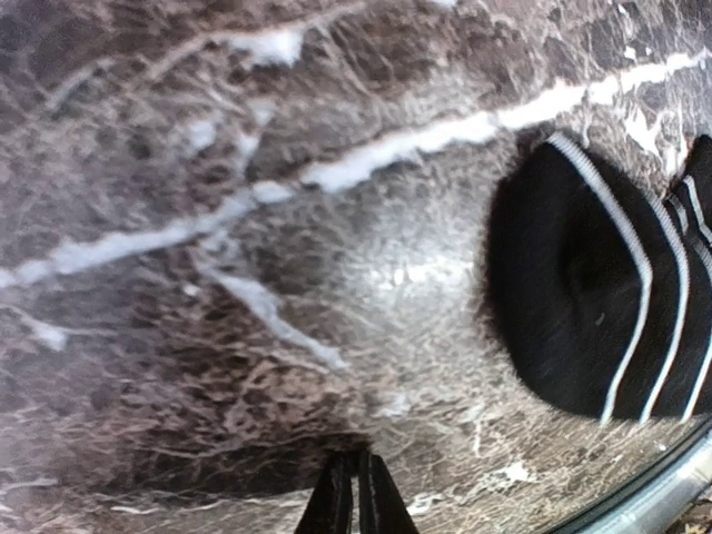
Checking: how far is the spot at 549,339 from my camera right now? A rough figure will do. Use a full sentence.
=> The spot at 549,339 has a depth from the camera of 3 in.
How far are the spot at 210,468 and the spot at 540,444 from each other? A rough figure will do. Use a full sentence.
=> The direct distance between the spot at 210,468 and the spot at 540,444 works out to 4 in.
Camera distance of the spot at 227,462? A rough figure will do. Use a full sentence.
=> Looking through the camera, the spot at 227,462 is about 3 in away.
What's the extra depth of the spot at 540,444 beyond the spot at 320,162? A rough figure will do. Use a full sentence.
=> The range offset of the spot at 540,444 beyond the spot at 320,162 is 2 in.
Depth reading at the spot at 210,468? A rough figure will do. Use a full sentence.
=> Relative to the camera, the spot at 210,468 sits at a depth of 3 in.
distance camera the spot at 290,225
A rough figure will do. Use a full sentence.
=> The depth of the spot at 290,225 is 3 in.
Given 1 in, is the spot at 152,347 nearer the camera than that? Reply YES or NO.
=> NO
